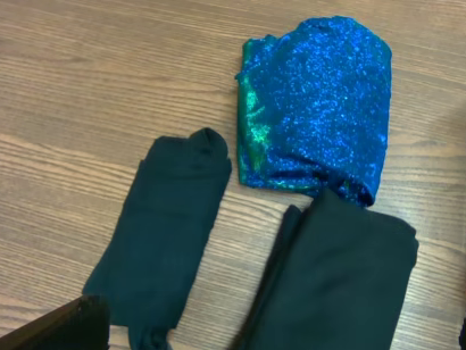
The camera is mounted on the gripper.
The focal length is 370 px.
Left/right offset of the sparkly blue cloth at column 314, row 77 with respect to the end effector? Reply in plain English.
Answer: I need to move sideways to line up with the sparkly blue cloth at column 314, row 77, and the move is 0.031 m right.
Left/right offset of the black cloth at column 144, row 271 with respect to the end effector? Reply in plain English.
Answer: I need to move sideways to line up with the black cloth at column 144, row 271, and the move is 0.133 m left.
Give the depth of the sparkly blue cloth at column 314, row 77 relative to the camera. Reply in plain English.
Answer: In this image, the depth of the sparkly blue cloth at column 314, row 77 is roughly 0.377 m.
Distance from the jaw tips to the black cloth at column 144, row 271 along the approach axis? Reply in plain English.
Answer: The remaining forward travel before the fingers are even with the black cloth at column 144, row 271 is 0.209 m.
What vertical offset, in the gripper frame, lies between the sparkly blue cloth at column 314, row 77 and the gripper's approach axis? Reply in plain English.
Answer: Aligning the fingers with the sparkly blue cloth at column 314, row 77, as seen in the wrist camera, takes a vertical move of 0.005 m up.
